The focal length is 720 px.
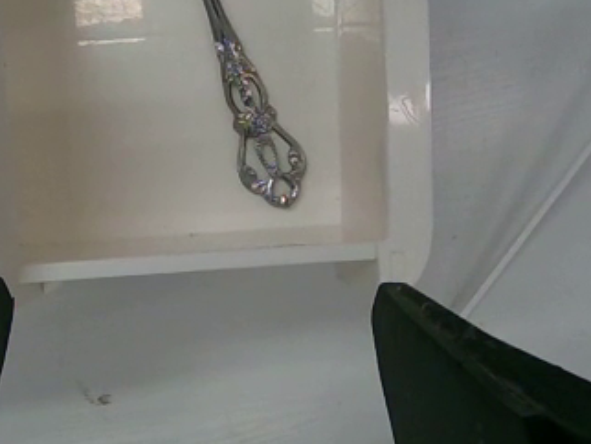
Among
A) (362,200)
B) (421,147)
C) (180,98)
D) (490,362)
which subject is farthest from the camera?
(180,98)

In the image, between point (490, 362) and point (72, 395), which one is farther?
point (72, 395)

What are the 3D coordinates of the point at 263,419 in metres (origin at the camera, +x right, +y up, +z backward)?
(-0.020, -0.120, -0.439)

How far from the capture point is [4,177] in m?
0.191

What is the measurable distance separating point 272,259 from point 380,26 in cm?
7.7

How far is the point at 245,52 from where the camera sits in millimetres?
268

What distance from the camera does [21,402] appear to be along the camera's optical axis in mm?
426

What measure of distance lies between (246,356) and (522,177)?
0.198 meters

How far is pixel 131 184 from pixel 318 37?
0.294ft

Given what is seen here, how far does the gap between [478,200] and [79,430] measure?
27.9cm

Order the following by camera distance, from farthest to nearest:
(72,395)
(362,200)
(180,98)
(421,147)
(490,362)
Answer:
(72,395)
(180,98)
(362,200)
(421,147)
(490,362)

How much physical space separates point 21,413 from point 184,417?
0.101m

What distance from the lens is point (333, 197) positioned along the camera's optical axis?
275 mm

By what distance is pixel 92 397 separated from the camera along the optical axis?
1.411 ft

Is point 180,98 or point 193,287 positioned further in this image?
point 193,287

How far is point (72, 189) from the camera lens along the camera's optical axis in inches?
10.46

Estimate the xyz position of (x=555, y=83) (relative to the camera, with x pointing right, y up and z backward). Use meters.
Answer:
(0.154, 0.083, -0.444)

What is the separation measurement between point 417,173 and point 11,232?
0.119m

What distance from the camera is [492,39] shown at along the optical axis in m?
0.440

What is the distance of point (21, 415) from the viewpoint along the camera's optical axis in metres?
0.427

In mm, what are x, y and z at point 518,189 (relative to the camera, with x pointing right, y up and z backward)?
(132, 19, -445)

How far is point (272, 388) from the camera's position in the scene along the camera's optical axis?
1.440 feet

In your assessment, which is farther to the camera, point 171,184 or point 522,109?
point 522,109
